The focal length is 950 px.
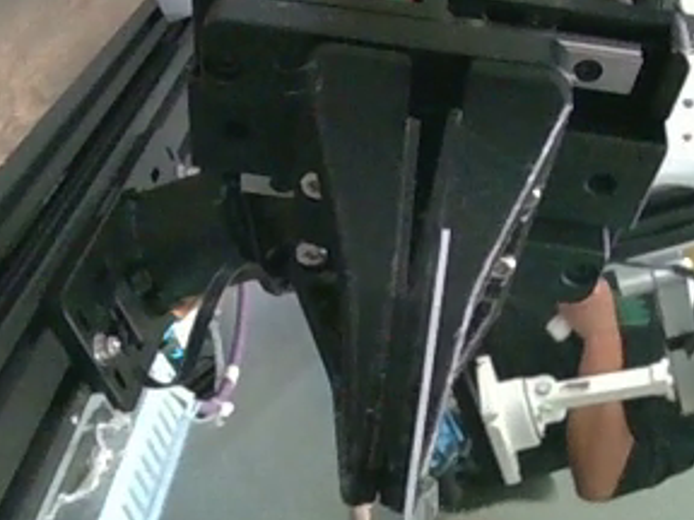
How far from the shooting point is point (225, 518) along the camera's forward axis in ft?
1.705

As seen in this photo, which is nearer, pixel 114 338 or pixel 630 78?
pixel 630 78

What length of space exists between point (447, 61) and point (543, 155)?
26 millimetres

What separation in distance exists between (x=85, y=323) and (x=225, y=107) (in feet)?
0.819

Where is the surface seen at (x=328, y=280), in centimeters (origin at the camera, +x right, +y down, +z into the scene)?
(-0.4, 0.4, 19.4)

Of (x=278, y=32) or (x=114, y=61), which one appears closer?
(x=278, y=32)

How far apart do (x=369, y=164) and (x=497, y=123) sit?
2.5 centimetres

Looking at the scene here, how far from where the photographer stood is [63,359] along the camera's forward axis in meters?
0.415

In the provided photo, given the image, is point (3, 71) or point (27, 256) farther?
point (3, 71)

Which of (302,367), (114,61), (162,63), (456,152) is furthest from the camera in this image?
(302,367)

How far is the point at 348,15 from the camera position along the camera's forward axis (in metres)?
0.181

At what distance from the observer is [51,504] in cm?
37.3

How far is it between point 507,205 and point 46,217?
0.326m

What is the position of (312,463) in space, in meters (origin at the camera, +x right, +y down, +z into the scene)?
(-0.025, 0.144, 0.670)

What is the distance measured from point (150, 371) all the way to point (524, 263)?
11.65 inches

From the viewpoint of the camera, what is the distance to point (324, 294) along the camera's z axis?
19.5cm

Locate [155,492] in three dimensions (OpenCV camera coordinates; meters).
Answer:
(-0.092, 0.112, 0.454)

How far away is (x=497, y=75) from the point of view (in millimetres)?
174

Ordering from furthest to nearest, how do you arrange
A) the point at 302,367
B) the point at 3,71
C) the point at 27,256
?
the point at 302,367 > the point at 3,71 > the point at 27,256

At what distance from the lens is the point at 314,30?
0.177 meters

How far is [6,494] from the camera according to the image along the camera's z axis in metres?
0.354

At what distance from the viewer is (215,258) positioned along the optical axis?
47.5cm

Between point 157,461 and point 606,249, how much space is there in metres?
0.309
